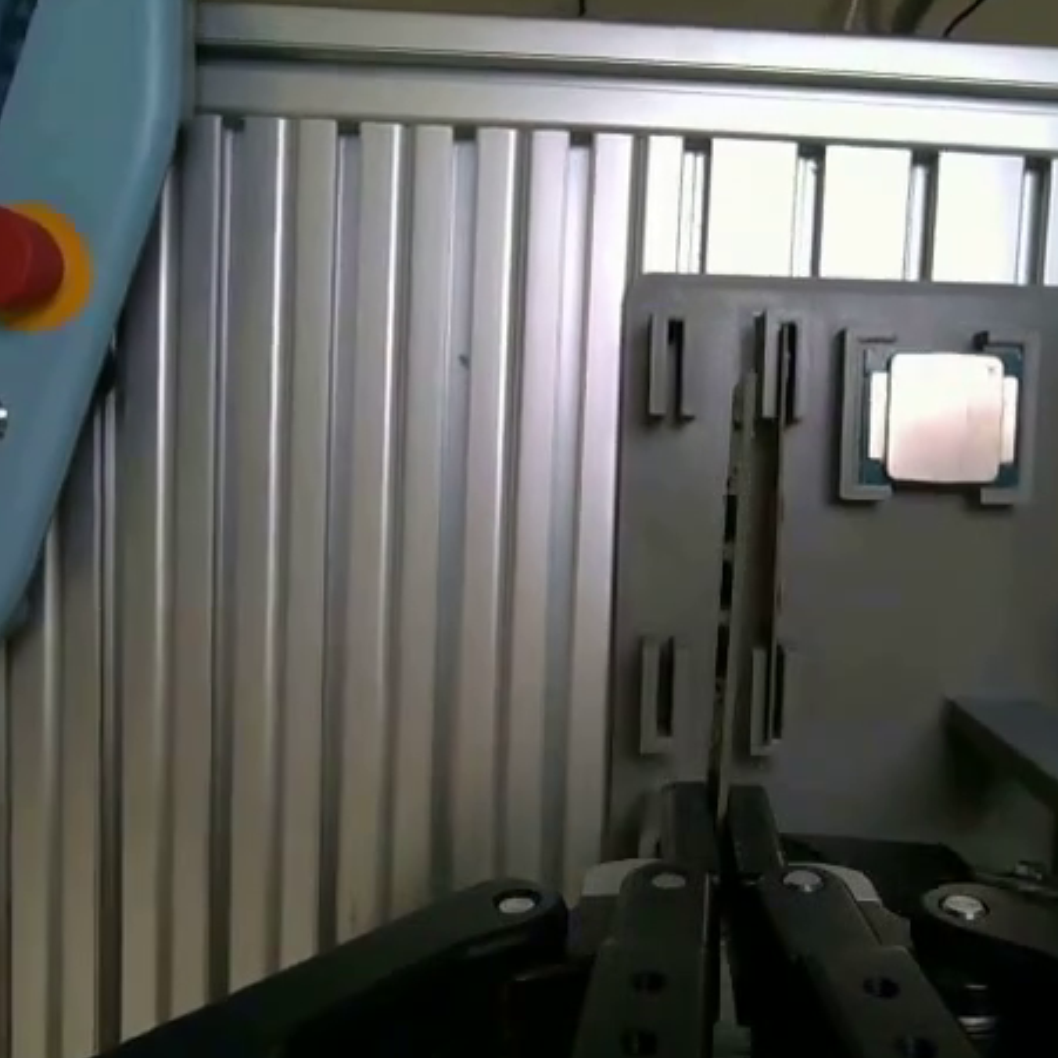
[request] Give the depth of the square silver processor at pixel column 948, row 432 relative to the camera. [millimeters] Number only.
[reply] 304
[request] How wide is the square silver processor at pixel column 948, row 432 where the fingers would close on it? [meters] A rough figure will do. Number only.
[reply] 0.05
